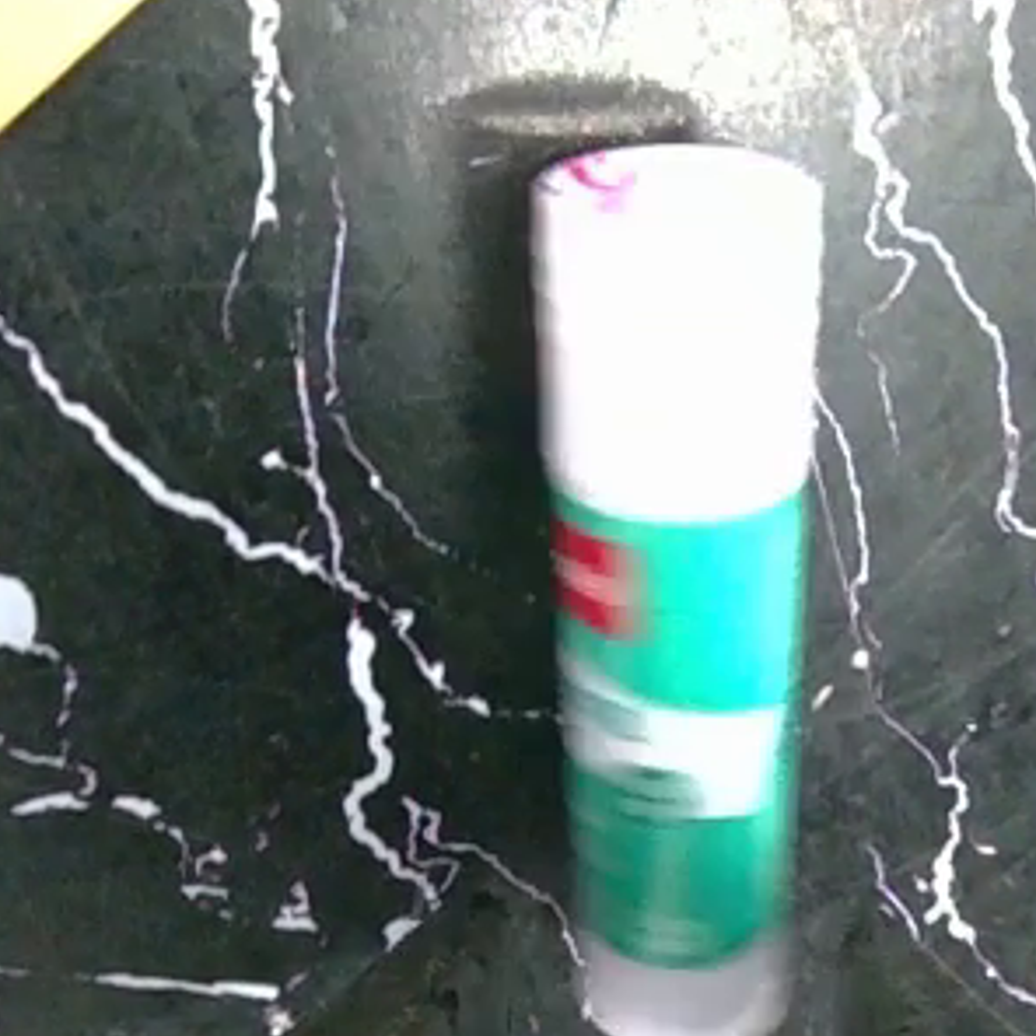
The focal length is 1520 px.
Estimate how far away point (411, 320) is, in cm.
11.7
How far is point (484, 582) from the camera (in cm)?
13.3
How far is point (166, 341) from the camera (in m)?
0.111
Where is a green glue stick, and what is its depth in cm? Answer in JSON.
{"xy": [680, 222], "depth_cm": 10.1}
